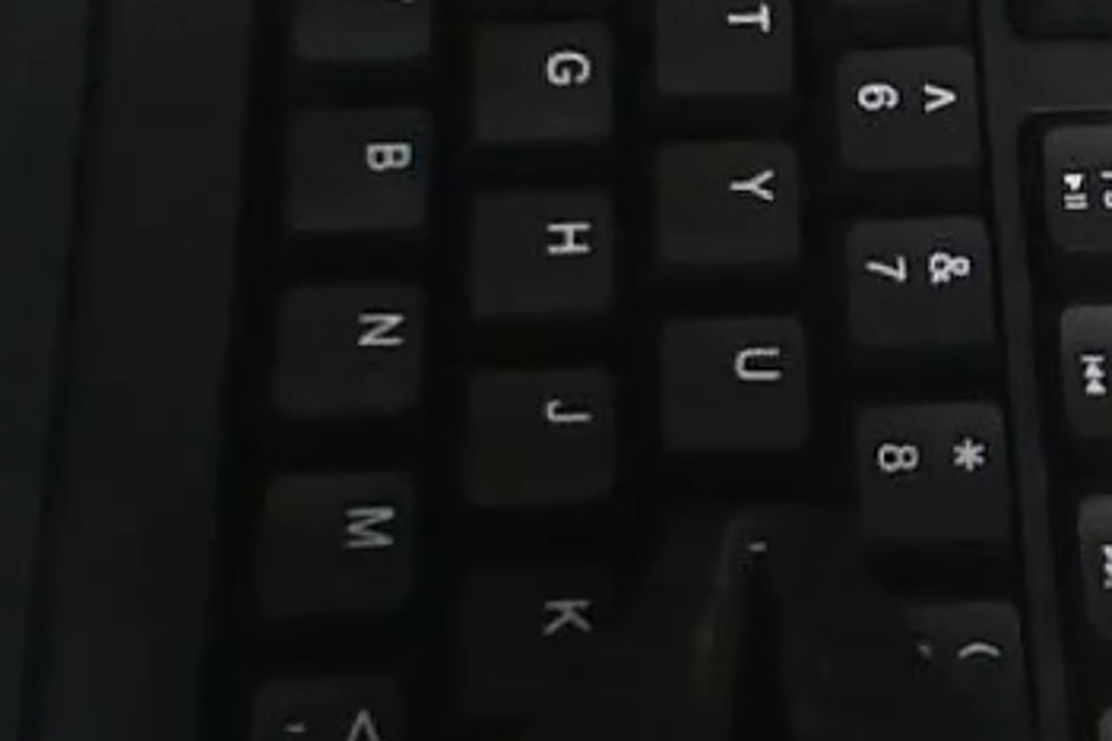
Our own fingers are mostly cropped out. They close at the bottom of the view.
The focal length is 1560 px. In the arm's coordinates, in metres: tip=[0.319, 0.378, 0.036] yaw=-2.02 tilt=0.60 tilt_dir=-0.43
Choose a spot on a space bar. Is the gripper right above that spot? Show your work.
Space bar: at (156, 229)
Spot straight below the gripper: (749, 708)
Gap right in the picture ≈ -0.061 m
Gap up in the picture ≈ 0.046 m
Picture right, in the arm's axes = (cos(yaw), sin(yaw)) = (cos(-2.02), sin(-2.02)) = (-0.434, -0.901)
Picture up, in the arm's axes = (-sin(yaw), cos(yaw)) = (0.901, -0.434)
Move = gap right × picture right + gap up × picture up = -0.061 × (-0.434, -0.901) + 0.046 × (0.901, -0.434) = (0.068, 0.035) m
Goal = tip + move = (0.319, 0.378) + (0.068, 0.035) = (0.387, 0.413) m
Length of the move = √(0.068² + 0.035²) = 0.076 m
Lined up (within 0.02 m)? 0.076 ≥ 0.02, so no
